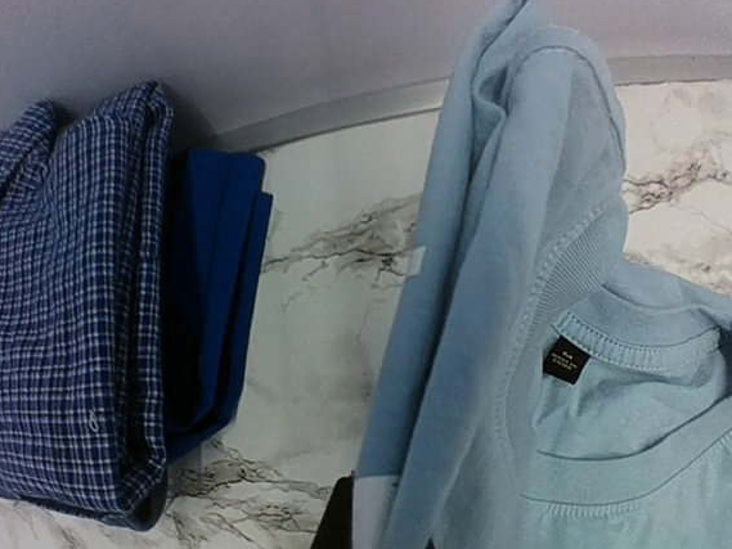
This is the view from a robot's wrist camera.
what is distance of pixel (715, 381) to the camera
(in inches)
6.3 inches
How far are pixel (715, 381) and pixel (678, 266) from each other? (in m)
0.061 meters
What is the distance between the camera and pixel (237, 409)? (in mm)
217 millimeters
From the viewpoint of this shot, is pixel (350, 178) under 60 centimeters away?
Yep
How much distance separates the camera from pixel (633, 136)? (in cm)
20.4 centimeters
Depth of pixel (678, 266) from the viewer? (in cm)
18.1 centimeters
